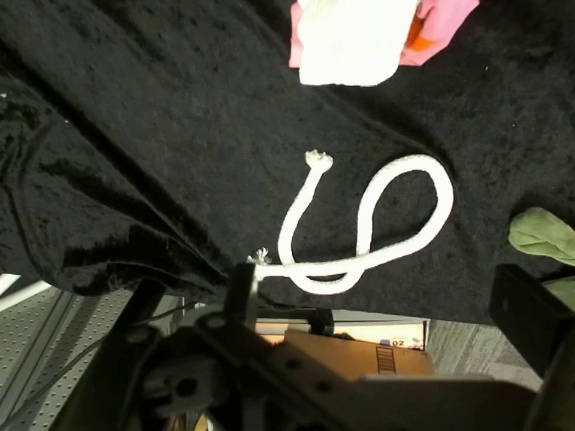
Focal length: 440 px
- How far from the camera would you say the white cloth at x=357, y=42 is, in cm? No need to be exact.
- 26 centimeters
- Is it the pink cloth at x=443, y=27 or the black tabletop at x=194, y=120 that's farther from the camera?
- the black tabletop
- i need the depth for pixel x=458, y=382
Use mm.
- 95 millimeters
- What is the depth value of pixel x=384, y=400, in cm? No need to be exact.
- 8 centimeters
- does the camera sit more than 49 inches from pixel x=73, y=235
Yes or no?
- no
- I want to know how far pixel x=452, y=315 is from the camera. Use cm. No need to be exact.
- 49 centimeters
